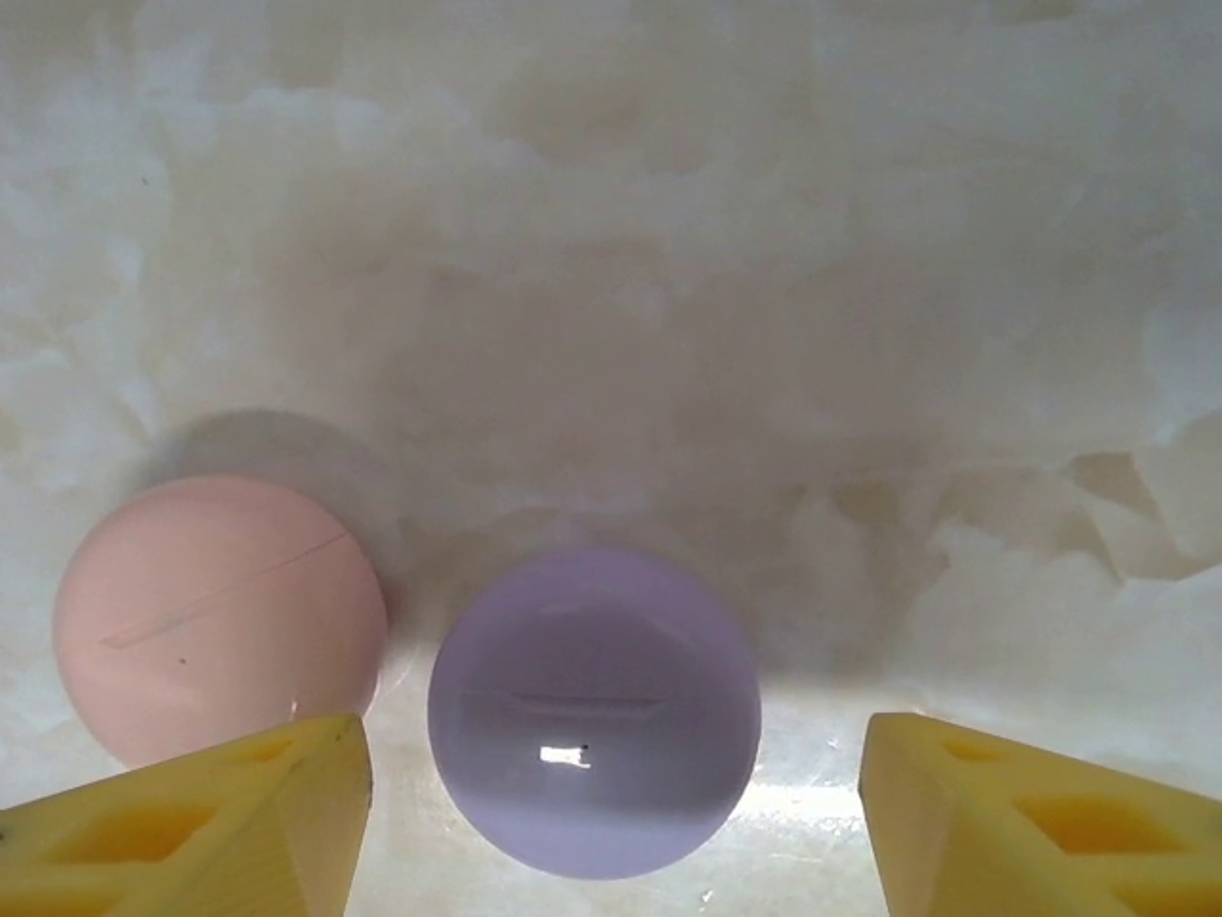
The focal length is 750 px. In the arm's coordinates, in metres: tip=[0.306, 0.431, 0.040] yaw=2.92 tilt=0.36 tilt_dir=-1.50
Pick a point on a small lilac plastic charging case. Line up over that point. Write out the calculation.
Small lilac plastic charging case: at (596, 686)
Where the gripper would land: (622, 722)
Error right in the picture ~ -0.004 m
Error up in the picture ~ 0.005 m
Picture right, in the arm's axes = (cos(yaw), sin(yaw)) = (cos(2.92), sin(2.92)) = (-0.976, 0.220)
Picture up, in the arm's axes = (-sin(yaw), cos(yaw)) = (-0.220, -0.976)
Move = error right * picture right + error up * picture up = -0.004 * (-0.976, 0.220) + 0.005 * (-0.220, -0.976) = (0.003, -0.006) m
Goal = tip + move = (0.306, 0.431) + (0.003, -0.006) = (0.309, 0.425) m
Distance to move = sqrt(0.003**2 + (-0.006)**2) = 0.007 m
Already lined up (within 0.02 m)? 0.007 < 0.02, so yes
